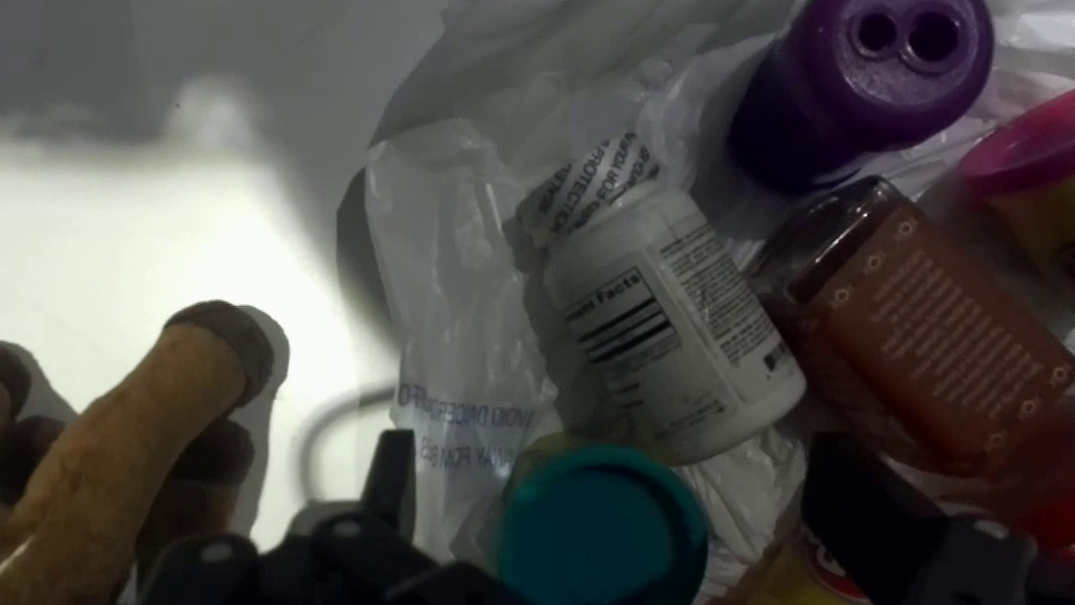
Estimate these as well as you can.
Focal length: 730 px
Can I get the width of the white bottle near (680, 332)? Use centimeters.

4.5 cm

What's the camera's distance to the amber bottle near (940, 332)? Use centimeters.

18.7 cm

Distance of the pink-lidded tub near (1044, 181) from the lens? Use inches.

7.6 in

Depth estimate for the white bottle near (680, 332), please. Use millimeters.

181 mm

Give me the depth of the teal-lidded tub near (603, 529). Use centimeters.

17.6 cm

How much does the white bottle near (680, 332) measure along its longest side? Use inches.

3.2 in

